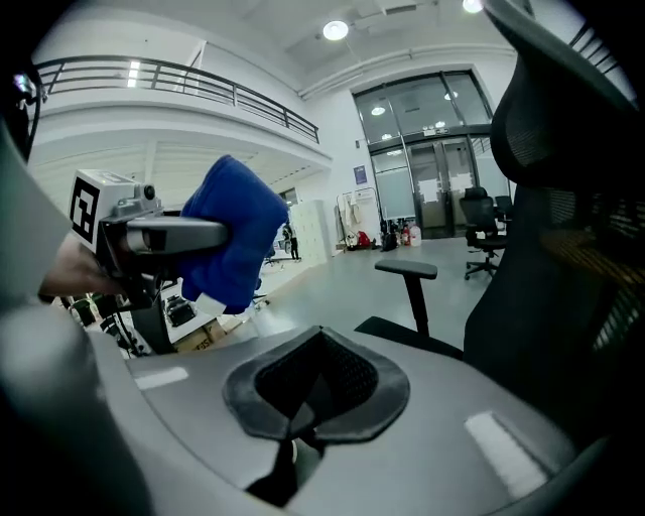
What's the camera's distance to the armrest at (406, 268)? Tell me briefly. Measured from the camera, the armrest at (406, 268) is 0.50 meters away.
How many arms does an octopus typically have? An octopus typically has eight arms.
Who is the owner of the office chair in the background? The photograph does not indicate who owns the chair.
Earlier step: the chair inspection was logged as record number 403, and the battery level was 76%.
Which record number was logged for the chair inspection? Record number 403.
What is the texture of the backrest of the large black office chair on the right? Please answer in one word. Mesh
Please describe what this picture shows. The picture shows a wide-angle view of a bright, high-ceilinged indoor space with office chairs, glass doors and a railed upper level, with a hand-held device and a blue object on the left.
